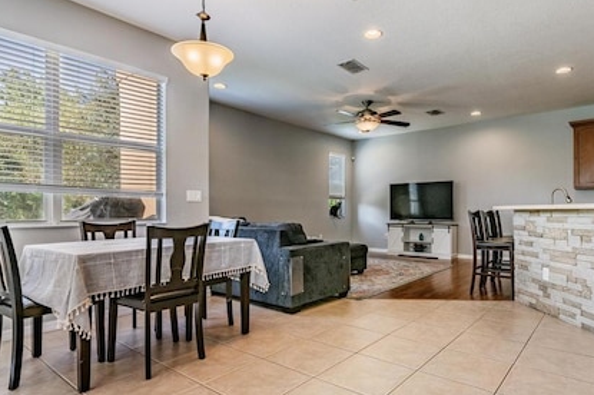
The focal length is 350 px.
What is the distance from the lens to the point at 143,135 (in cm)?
397

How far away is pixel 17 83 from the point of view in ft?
10.7

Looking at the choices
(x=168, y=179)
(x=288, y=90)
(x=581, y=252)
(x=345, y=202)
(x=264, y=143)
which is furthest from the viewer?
(x=345, y=202)

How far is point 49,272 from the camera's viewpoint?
2346 millimetres

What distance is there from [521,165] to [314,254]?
16.8 ft

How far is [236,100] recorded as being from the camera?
632cm

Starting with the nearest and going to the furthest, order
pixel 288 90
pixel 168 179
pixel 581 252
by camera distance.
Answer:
pixel 581 252 < pixel 168 179 < pixel 288 90

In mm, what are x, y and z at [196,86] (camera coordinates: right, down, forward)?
(-1142, -1306, 4334)

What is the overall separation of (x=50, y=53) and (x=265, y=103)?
3.40 metres

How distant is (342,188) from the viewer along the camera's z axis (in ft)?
29.8

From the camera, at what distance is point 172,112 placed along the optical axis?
414cm

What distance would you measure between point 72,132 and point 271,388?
9.67ft

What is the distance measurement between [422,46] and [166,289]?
3543 millimetres

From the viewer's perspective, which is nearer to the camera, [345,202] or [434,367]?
[434,367]

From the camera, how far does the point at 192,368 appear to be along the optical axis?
241 centimetres

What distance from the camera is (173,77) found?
4149 mm

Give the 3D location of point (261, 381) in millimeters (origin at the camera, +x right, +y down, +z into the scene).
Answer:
(-200, 1112, 2177)

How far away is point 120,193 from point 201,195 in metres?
0.85

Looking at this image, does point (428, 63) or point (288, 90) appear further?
point (288, 90)

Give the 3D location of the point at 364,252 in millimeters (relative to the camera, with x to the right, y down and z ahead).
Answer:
(1107, 878, 5563)

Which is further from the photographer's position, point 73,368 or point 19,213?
point 19,213

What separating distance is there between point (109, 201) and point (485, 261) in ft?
14.9

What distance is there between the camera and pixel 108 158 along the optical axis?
3750 millimetres
